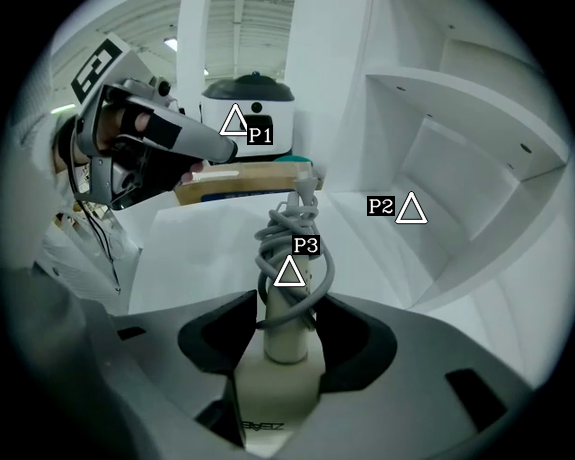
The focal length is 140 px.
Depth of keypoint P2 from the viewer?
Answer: 28.2 centimeters
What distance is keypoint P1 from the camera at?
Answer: 50.4 centimeters
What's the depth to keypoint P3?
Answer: 8.4 centimeters
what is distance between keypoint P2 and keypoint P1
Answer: 74.7 centimeters
